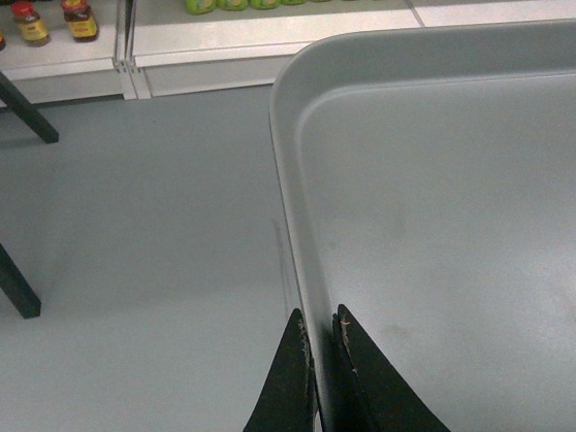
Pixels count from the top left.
(1) Report the depth value at the surface at (331,246). (Unit: inches) Number only.
Solution: 4.5
(2) Can you tell if the surface at (221,2) is closer to the camera than the surface at (299,60)? Reply YES or NO.
Solution: NO
(3) How far off is the surface at (380,226) from whoever took this picture? (Unit: inches) Number only.
Solution: 4.7
(4) Can you tell how far the surface at (417,344) is from the camera? (Unit: inches) Number only.
Solution: 4.0
(5) What distance is the surface at (146,22) from the camera at? (Unit: inches) Number only.
Solution: 51.8
(6) Tell me the distance between the surface at (146,22) and the surface at (299,60). (Unit: inches) Number only.
Solution: 54.4
(7) Give me the range from the camera to the surface at (387,18). (Unit: inches) Number only.
Solution: 53.5
